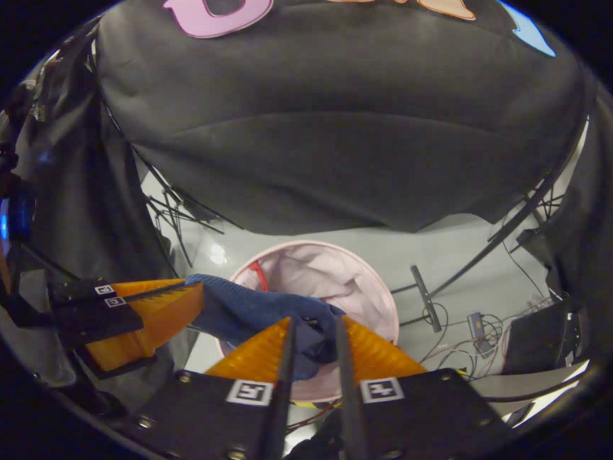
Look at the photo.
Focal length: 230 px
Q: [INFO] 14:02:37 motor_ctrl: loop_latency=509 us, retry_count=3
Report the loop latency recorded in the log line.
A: The loop latency was 509 us.
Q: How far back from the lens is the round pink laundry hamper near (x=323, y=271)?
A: 55 cm
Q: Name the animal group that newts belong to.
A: Amphibians
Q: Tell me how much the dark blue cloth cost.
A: Can't tell from the photo.
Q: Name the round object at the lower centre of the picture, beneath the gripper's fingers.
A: A pink laundry basket
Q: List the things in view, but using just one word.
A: Basket
